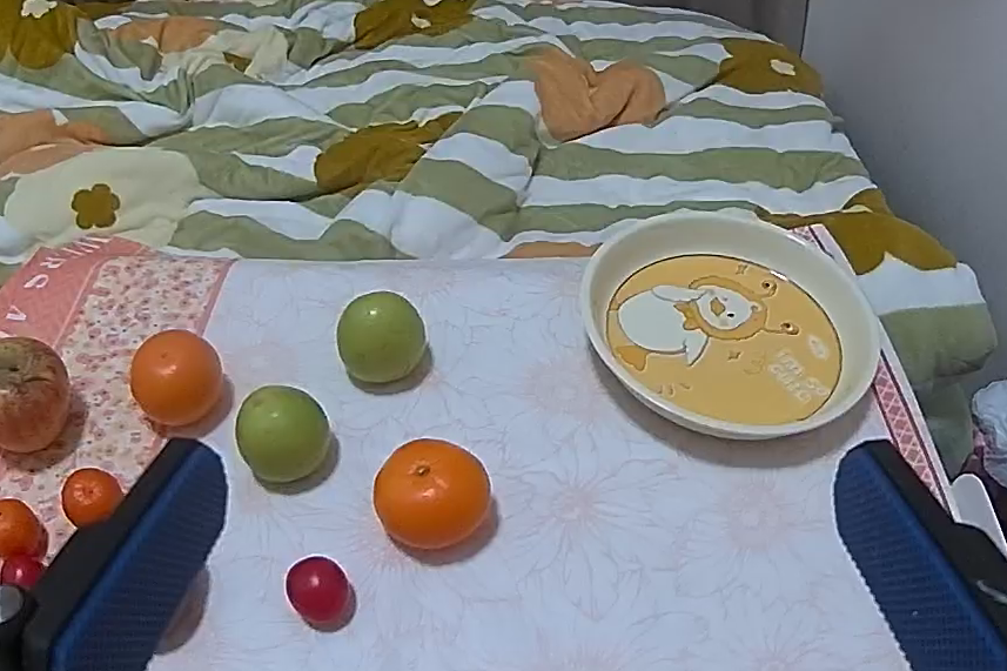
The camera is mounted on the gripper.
### Seen in the photo, is the green fruit at (377,336) positioned left or right of the cream plate at (723,321)?
left

### Quick one: the green fruit at (377,336) narrower than 0.03 m? (Y/N)
N

